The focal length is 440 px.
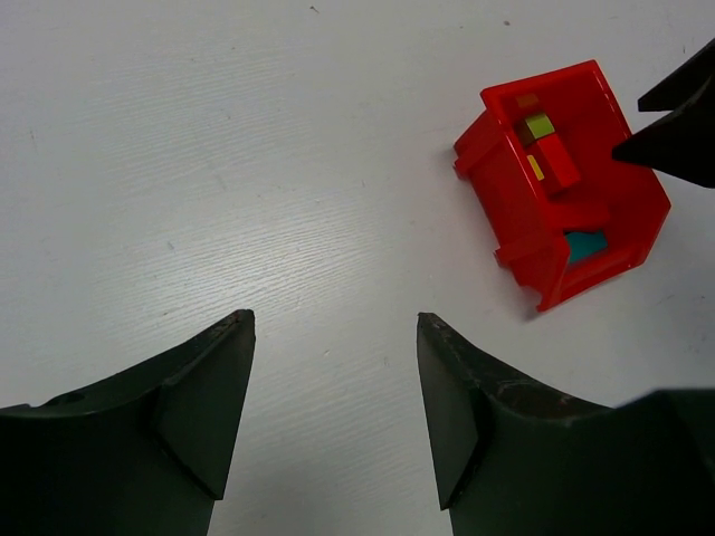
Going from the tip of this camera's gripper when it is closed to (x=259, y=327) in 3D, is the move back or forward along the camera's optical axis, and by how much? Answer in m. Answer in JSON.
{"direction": "forward", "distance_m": 0.186}

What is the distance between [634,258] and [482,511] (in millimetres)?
385

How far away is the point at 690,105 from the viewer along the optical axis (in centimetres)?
28.1

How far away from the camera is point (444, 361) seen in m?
0.103

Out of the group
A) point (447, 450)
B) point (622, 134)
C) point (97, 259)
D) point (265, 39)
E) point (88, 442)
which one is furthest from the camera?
point (265, 39)

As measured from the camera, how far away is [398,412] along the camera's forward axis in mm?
345

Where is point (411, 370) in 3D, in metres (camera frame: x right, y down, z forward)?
(0.051, 0.079, 0.355)

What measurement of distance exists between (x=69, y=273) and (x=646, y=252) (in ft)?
1.537

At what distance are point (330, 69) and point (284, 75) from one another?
0.043 metres

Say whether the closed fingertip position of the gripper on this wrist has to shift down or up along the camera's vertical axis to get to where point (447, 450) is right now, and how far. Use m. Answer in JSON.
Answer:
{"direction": "down", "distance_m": 0.025}

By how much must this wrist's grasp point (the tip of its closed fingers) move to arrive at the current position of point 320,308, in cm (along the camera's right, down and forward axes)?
(-1.8, 1.2, 20.0)

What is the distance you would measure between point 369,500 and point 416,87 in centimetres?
36.1

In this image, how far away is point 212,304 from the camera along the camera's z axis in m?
0.331

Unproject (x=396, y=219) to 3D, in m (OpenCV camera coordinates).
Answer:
(0.041, -0.046, 0.381)

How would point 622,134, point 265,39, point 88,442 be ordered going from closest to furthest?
point 88,442
point 622,134
point 265,39

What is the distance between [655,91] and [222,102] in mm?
360

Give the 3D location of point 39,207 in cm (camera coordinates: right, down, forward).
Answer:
(-22.6, -4.8, 31.7)

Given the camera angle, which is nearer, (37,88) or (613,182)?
(37,88)

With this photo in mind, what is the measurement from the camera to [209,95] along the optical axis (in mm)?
366

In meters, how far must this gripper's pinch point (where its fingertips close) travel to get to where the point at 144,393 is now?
0.078

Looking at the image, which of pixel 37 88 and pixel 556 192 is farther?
pixel 556 192

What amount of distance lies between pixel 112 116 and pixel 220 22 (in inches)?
5.02

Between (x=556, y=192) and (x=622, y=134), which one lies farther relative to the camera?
(x=556, y=192)

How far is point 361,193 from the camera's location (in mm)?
379

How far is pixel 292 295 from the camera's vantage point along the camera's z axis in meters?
0.346

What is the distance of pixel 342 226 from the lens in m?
0.368

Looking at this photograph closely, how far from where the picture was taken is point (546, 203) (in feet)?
1.073
